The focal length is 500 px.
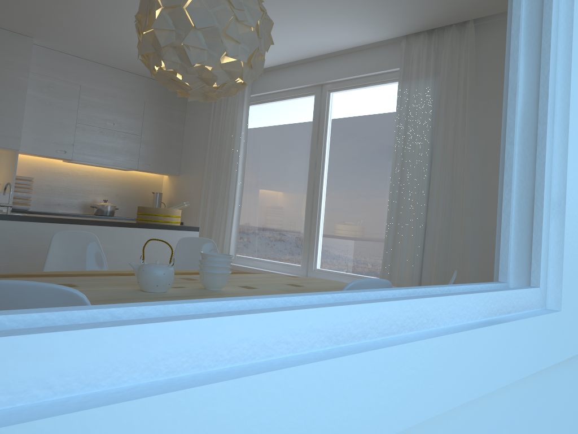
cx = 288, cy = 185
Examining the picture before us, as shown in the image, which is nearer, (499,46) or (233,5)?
(233,5)

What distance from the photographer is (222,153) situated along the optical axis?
5800 millimetres

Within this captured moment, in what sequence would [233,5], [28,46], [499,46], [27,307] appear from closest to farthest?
1. [27,307]
2. [233,5]
3. [499,46]
4. [28,46]

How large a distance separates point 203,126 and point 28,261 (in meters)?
3.24

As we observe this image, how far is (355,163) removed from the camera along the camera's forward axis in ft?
15.3

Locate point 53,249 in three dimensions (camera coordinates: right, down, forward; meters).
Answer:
(-1.32, 0.36, 2.80)

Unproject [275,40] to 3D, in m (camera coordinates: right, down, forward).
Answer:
(-0.12, -1.33, 4.59)

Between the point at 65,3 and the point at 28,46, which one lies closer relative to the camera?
the point at 65,3

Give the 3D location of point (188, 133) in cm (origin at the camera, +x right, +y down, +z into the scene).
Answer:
(-131, -68, 651)

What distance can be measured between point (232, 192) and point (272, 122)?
0.90 meters

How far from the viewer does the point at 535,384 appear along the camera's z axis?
690 mm

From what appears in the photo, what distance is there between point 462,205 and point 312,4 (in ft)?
6.18

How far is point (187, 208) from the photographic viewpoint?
20.8 feet

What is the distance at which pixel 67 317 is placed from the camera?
256 mm

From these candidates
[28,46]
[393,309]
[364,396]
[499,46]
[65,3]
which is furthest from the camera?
[28,46]

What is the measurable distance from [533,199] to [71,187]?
6.03 m

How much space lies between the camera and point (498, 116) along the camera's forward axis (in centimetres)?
367

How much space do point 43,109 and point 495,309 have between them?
566 cm

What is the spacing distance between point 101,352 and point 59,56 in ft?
19.5

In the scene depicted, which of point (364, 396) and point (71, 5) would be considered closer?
point (364, 396)

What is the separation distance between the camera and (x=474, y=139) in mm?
3717

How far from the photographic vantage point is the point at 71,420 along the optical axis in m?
0.20

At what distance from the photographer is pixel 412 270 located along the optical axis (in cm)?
386
